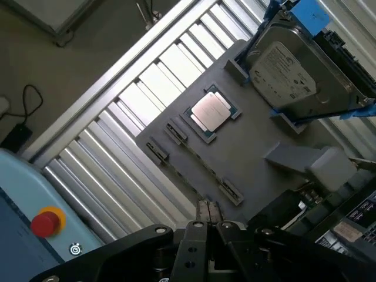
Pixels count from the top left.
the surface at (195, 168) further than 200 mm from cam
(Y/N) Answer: Y
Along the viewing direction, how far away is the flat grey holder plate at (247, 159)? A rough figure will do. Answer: 322 mm
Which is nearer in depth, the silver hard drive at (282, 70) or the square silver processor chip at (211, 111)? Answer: the silver hard drive
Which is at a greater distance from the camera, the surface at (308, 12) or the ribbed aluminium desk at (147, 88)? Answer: the ribbed aluminium desk at (147, 88)
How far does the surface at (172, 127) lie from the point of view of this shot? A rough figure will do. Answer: 303 mm
